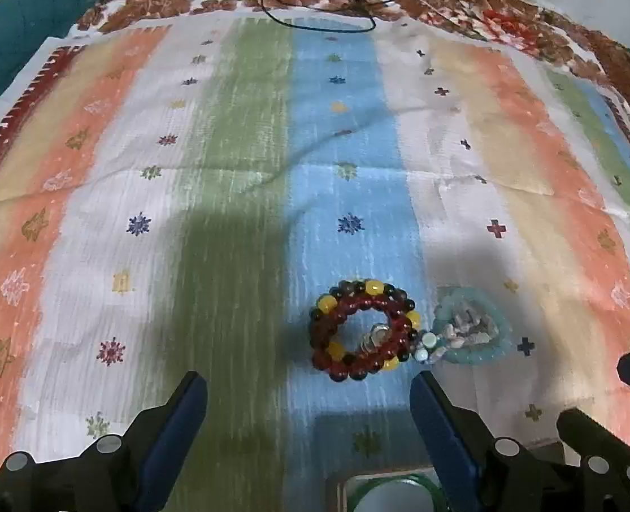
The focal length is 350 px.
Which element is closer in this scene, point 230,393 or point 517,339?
point 230,393

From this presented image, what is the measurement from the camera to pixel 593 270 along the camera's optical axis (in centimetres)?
29.6

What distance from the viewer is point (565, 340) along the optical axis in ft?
0.820

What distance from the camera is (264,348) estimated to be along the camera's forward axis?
0.232m

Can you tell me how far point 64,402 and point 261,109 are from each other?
34.5 cm

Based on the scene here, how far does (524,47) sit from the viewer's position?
1.883 feet

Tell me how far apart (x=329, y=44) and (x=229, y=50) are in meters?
0.149

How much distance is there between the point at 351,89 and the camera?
15.67 inches

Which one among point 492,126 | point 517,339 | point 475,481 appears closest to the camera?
point 475,481

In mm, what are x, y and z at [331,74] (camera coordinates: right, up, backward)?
(22, 239, -414)

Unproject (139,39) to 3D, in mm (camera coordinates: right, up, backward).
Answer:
(-299, 387, -465)

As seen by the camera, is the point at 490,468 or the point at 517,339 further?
the point at 517,339

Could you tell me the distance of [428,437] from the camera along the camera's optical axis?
3.67 inches

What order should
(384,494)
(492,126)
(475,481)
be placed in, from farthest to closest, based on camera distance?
(492,126), (384,494), (475,481)

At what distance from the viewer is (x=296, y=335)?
240mm

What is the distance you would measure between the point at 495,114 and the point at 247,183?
0.354 metres

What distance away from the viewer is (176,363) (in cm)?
21.9

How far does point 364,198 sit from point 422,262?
79mm

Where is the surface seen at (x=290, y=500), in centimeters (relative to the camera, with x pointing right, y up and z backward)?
(-1.5, -15.3, -17.8)

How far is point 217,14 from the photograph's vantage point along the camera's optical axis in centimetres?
51.1

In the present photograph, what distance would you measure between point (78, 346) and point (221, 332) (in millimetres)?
118

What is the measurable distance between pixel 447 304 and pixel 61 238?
13.67 inches

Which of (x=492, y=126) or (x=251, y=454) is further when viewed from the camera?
(x=492, y=126)
